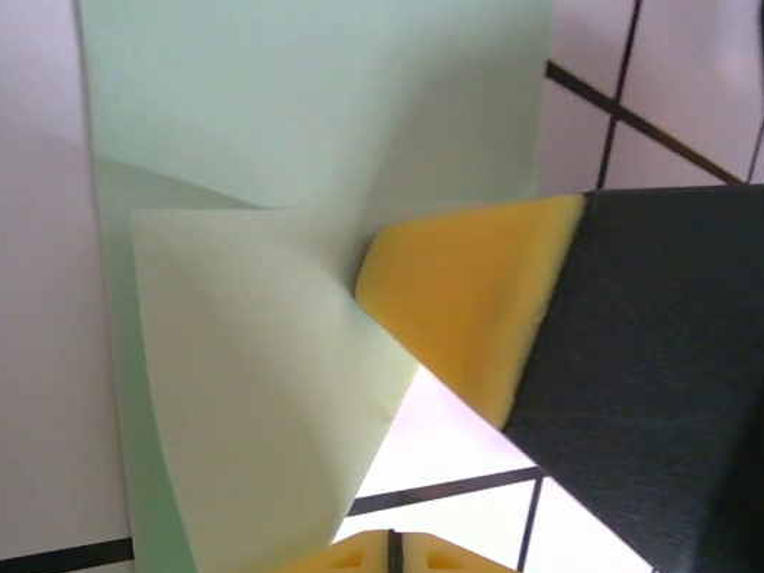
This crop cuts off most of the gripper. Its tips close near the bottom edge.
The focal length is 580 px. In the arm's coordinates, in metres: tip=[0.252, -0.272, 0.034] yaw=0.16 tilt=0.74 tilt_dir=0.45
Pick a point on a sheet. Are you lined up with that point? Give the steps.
Sheet: at (305, 131)
Going straight down, the gripper lands at: (308, 499)
Gap right in the picture ≈ 0.002 m
Gap up in the picture ≈ 0.068 m
Picture right, in the arm's axes = (cos(yaw), sin(yaw)) = (cos(0.16), sin(0.16)) = (0.987, 0.159)
Picture up, in the arm's axes = (-sin(yaw), cos(yaw)) = (-0.159, 0.987)
Move = gap right · picture right + gap up · picture up = 0.002 · (0.987, 0.159) + 0.068 · (-0.159, 0.987) = (-0.009, 0.067) m
New position = tip + move = (0.252, -0.272) + (-0.009, 0.067) = (0.243, -0.205) m
Length of the move = √((-0.009)² + 0.067²) = 0.068 m
Lined up (within 0.02 m)? 0.068 ≥ 0.02, so no
